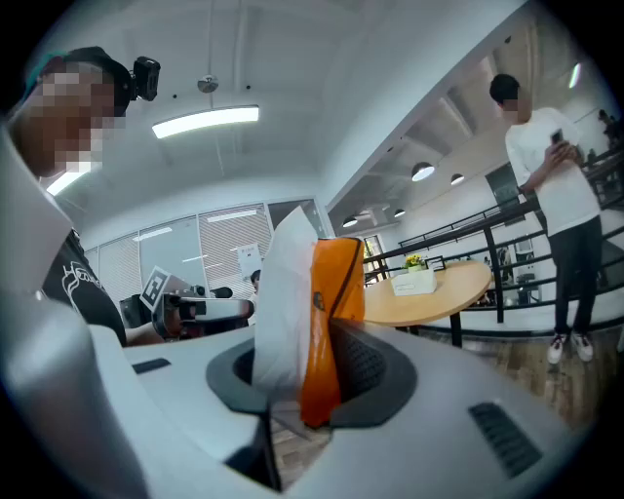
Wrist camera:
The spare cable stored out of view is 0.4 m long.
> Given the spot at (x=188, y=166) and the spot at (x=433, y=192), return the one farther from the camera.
the spot at (x=433, y=192)
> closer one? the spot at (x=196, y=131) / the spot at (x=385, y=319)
the spot at (x=385, y=319)
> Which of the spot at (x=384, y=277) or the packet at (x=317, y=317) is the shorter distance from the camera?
the packet at (x=317, y=317)
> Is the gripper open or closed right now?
Partly open, around something
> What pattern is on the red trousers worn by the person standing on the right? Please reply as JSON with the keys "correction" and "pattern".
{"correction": "The trousers are dark, not red", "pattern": "none visible"}
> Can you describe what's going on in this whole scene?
A gripper in the foreground holds something orange and something white in a bright indoor space with ceiling lights and dark railings. A person with a head-mounted camera is close by on the left, and another person in a white top stands on the right looking at a phone. Between them is a round wooden table with a small plant on it.
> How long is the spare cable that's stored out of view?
0.4 m
